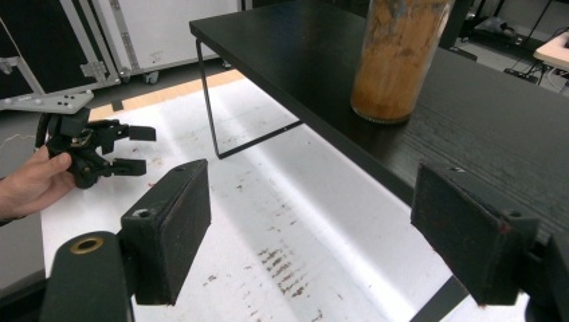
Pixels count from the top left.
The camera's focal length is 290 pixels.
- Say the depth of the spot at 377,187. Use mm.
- 453 mm
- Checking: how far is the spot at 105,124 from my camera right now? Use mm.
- 452 mm
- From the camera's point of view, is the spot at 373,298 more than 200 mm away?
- yes
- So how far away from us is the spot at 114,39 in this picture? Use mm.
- 1659 mm
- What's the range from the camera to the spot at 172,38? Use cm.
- 184.4 cm
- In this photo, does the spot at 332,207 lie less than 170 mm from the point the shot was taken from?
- no
